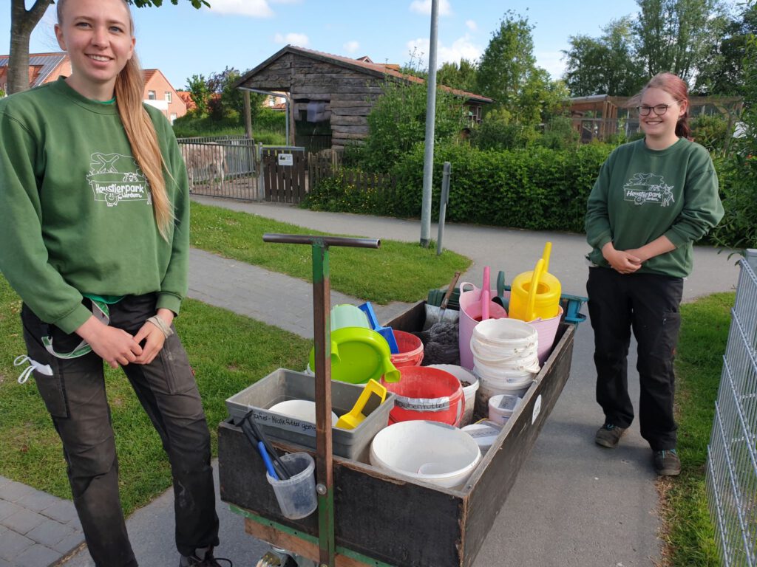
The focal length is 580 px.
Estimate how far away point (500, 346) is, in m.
2.953
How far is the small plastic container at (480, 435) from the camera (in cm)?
272.1
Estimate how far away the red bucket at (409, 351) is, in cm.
318.6
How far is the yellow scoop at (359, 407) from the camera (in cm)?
227.9
